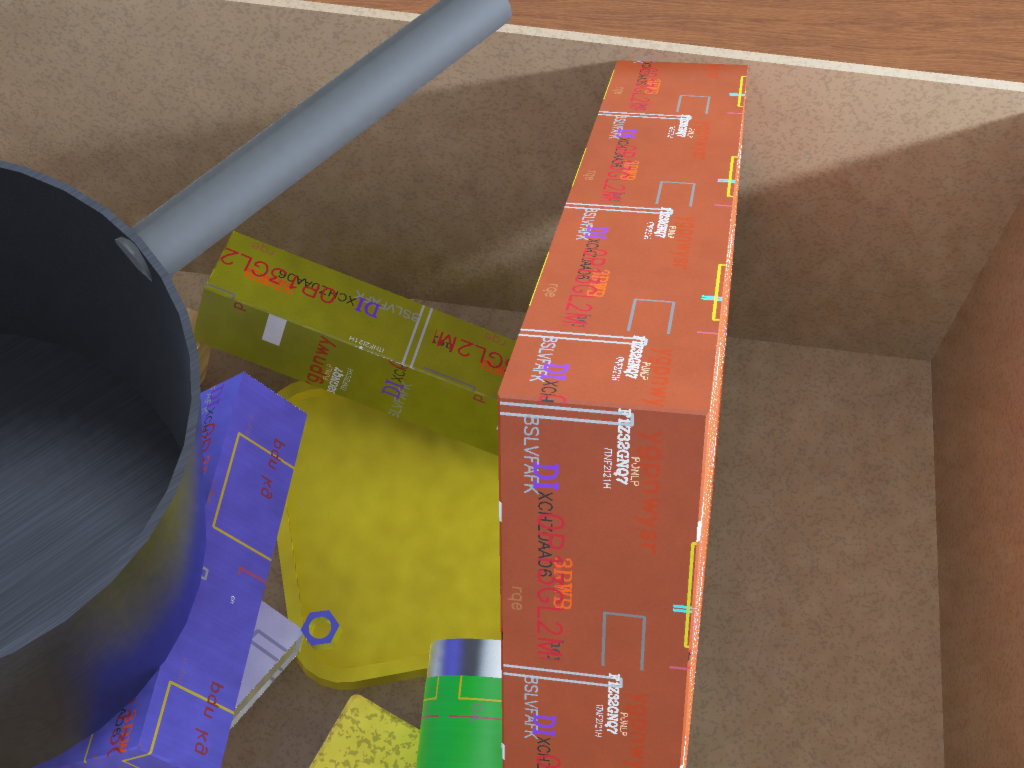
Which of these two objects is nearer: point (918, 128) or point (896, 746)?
point (918, 128)

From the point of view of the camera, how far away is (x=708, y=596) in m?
0.724

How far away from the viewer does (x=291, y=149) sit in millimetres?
517

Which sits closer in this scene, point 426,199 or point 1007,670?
point 1007,670

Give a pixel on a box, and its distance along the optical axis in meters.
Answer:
(620, 429), 0.381 meters

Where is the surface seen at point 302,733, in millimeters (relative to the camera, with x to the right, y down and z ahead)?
(-100, 166, 681)

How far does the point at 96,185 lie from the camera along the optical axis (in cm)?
75.2

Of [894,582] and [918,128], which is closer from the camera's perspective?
[918,128]

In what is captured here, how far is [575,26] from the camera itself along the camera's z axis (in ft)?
5.769

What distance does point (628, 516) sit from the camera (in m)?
0.395

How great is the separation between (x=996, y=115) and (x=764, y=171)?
10.7 centimetres

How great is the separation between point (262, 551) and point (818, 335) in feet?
1.144

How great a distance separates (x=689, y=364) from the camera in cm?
39.6

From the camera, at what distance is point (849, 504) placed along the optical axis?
753 mm

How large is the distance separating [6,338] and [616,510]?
0.319 m

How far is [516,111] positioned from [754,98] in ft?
0.357

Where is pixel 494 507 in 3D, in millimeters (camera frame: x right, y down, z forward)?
(-9, 64, 741)

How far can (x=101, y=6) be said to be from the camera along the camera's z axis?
636 mm
